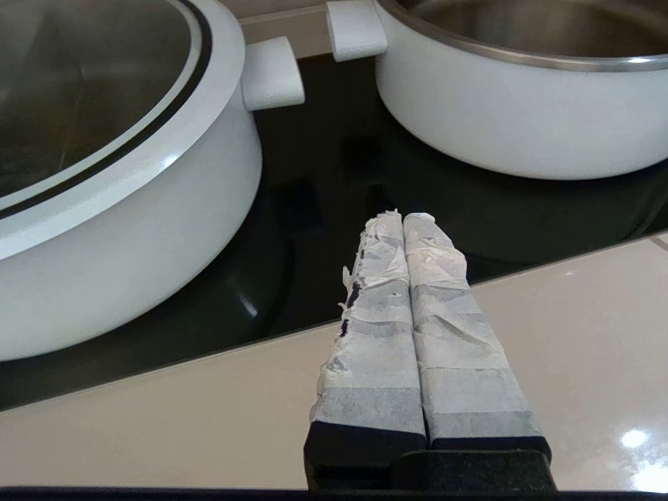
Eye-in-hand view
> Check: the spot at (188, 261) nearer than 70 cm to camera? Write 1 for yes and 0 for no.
1
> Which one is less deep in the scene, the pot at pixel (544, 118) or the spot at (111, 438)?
The spot at (111, 438).
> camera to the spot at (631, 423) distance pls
About 24.7 cm.
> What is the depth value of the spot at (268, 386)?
About 28.4 cm.
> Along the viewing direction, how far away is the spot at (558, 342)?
About 28.2 cm.
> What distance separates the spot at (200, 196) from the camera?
About 29.1 cm.
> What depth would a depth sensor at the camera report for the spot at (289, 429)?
About 26.6 cm.
